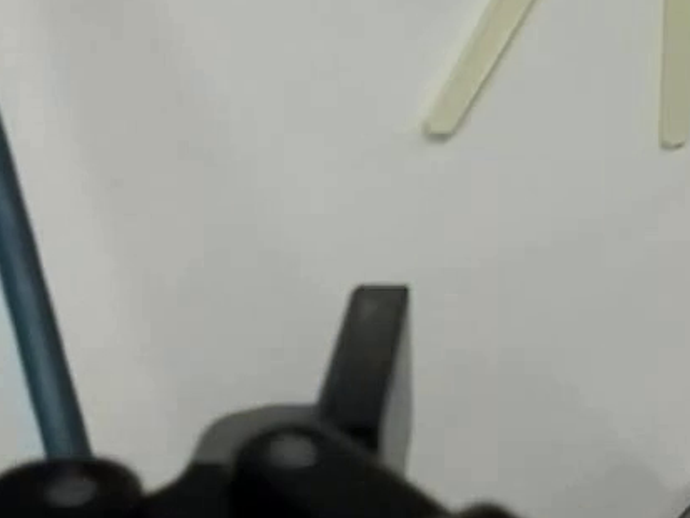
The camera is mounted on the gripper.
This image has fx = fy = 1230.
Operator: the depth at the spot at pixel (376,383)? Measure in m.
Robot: 0.131 m.
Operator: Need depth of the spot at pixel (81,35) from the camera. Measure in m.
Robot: 0.339 m.
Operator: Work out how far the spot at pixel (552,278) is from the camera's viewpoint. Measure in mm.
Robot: 385 mm.
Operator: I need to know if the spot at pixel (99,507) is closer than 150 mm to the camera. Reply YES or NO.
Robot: YES.
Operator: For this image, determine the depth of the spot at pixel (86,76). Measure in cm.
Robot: 34.2 cm.
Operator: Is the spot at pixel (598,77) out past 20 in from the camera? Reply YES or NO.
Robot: NO.
